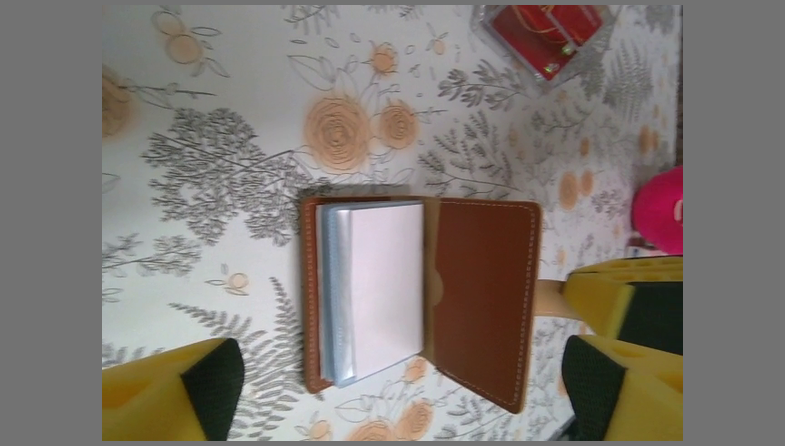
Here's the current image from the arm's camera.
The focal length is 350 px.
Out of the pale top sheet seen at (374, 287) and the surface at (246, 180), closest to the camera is the surface at (246, 180).
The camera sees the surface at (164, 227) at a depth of 0.146 m.
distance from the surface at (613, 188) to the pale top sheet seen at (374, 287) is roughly 0.364 m
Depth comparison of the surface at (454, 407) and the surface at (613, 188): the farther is the surface at (613, 188).
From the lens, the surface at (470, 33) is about 0.250 m away.
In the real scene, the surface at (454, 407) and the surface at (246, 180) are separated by 0.223 m, point to point.
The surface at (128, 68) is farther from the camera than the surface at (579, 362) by 0.049 m.
